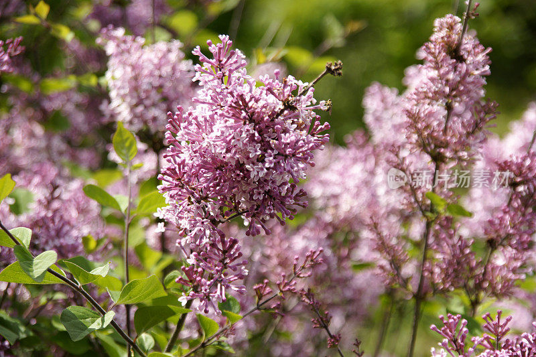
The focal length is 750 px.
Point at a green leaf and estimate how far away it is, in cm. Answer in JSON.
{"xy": [154, 316], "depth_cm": 34.5}
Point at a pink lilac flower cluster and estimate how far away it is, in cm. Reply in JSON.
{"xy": [429, 147], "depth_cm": 40.2}
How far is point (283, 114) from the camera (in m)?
0.32
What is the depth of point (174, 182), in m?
0.32
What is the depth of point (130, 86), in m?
0.44
